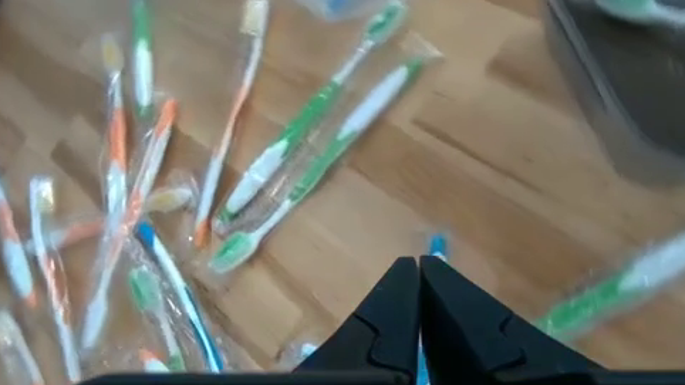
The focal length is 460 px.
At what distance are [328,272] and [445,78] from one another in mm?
136

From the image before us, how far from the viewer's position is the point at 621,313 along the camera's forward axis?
0.684 ft

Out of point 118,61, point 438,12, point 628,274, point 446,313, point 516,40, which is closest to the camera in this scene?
point 446,313

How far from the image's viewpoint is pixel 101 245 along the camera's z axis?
0.357 m

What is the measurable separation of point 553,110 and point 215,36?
0.256 metres

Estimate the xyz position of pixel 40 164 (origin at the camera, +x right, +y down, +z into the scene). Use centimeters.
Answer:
(-25.7, -2.4, 41.2)

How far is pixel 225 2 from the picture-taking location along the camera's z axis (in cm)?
36.8

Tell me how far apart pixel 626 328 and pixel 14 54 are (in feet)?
1.821

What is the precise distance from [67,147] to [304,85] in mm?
224

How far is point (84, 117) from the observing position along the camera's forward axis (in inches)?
15.85

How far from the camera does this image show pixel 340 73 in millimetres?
303

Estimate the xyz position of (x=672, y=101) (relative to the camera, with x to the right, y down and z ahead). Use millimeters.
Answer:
(168, -46, 220)

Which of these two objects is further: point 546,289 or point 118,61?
point 118,61

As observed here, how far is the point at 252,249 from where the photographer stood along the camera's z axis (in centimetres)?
29.6

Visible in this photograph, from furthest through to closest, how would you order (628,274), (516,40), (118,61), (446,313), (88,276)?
1. (118,61)
2. (88,276)
3. (516,40)
4. (628,274)
5. (446,313)

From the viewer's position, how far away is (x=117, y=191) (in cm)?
35.6

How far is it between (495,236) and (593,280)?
0.052 m

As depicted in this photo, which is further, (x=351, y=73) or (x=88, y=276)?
(x=88, y=276)

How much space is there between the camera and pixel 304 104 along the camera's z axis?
314 mm

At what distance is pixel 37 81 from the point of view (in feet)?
1.449

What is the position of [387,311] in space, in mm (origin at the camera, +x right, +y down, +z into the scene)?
(7, 19, 74)

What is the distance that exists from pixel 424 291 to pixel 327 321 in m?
0.195

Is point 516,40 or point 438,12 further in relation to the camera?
point 438,12
